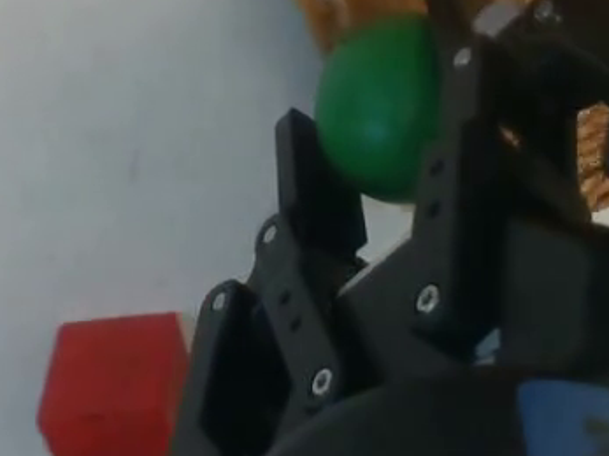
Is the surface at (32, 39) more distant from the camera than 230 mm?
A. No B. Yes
B.
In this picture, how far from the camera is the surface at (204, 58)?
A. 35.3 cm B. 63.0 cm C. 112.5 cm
A.
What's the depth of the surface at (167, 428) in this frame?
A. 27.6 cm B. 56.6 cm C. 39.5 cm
C.
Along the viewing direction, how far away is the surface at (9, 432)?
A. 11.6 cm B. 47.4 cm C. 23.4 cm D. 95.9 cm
B.
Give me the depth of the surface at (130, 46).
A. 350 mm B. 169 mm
A.
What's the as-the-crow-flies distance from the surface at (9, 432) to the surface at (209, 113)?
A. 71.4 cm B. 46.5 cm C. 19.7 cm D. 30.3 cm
C.
